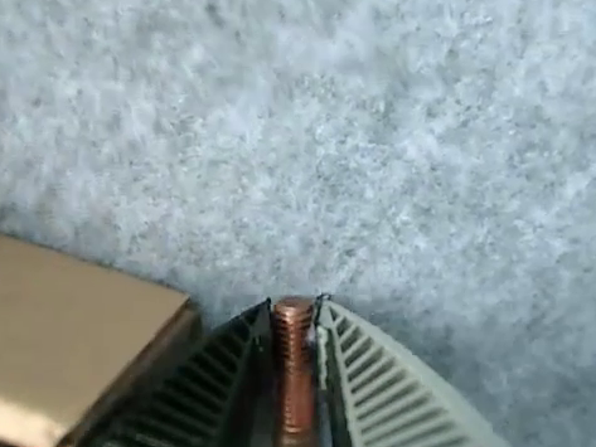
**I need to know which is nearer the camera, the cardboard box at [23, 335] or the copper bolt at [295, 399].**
The cardboard box

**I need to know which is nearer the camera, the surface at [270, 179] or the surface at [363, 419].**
The surface at [363, 419]

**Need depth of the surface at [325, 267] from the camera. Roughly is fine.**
Approx. 121mm

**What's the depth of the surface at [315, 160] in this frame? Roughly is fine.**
Approx. 115mm

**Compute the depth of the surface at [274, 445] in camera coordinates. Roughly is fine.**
Approx. 125mm

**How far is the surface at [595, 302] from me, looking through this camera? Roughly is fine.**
Approx. 115mm

